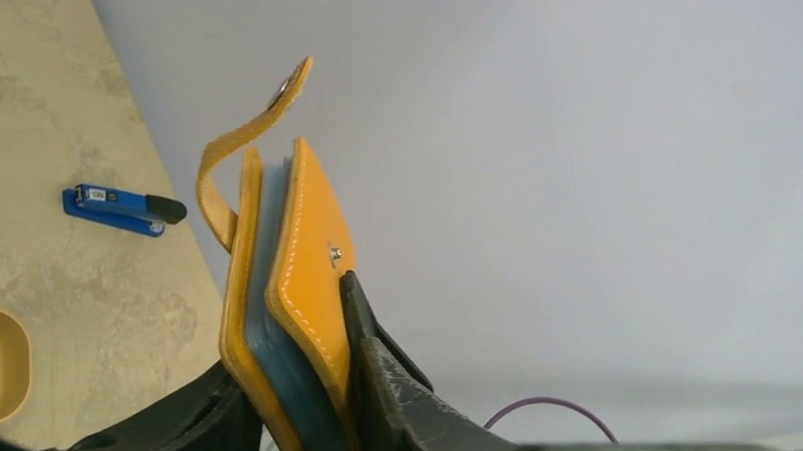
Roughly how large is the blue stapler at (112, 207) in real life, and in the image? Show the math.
Real size ≈ 14.3 cm
Edges: (63, 198), (179, 221)
Apparent size = √((179 − 63)² + (221 − 198)²) = 118 px
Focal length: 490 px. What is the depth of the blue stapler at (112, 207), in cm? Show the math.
Distance = focal length × real size / apparent size = 490 × 14.3 / 118 = 59.4 cm
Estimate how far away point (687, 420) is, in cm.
68.0
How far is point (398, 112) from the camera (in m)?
0.656
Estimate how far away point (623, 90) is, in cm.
58.2
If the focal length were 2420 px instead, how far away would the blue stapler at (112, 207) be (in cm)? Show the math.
Distance = focal length × real size / apparent size = 2420 × 14.3 / 118 = 293.3 cm
